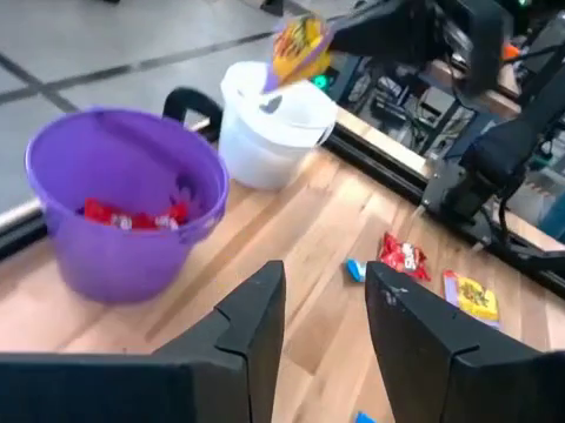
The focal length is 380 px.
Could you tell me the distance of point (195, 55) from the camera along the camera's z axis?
276.6 cm

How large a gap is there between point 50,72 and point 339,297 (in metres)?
2.18

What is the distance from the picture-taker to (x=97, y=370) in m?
0.03

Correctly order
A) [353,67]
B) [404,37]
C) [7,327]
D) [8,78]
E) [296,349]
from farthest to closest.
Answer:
[8,78], [353,67], [296,349], [7,327], [404,37]

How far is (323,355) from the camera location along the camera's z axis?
0.37m

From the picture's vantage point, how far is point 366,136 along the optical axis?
0.74 metres

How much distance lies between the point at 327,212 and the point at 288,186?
66 mm

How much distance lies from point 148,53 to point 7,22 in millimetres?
759

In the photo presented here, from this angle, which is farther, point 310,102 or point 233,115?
point 310,102

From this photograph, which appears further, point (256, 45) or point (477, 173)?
point (256, 45)

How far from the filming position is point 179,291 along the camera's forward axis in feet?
1.20

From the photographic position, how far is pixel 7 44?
6.719ft

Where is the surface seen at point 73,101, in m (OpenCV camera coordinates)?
(-1.032, -0.544, 1.910)

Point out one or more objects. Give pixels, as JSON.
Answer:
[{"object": "white cup", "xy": [273, 115]}]

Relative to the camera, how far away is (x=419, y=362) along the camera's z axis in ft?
0.23

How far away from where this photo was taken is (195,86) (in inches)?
96.78

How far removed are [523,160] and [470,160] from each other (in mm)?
74

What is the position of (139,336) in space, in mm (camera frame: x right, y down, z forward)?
(-120, 105, 322)
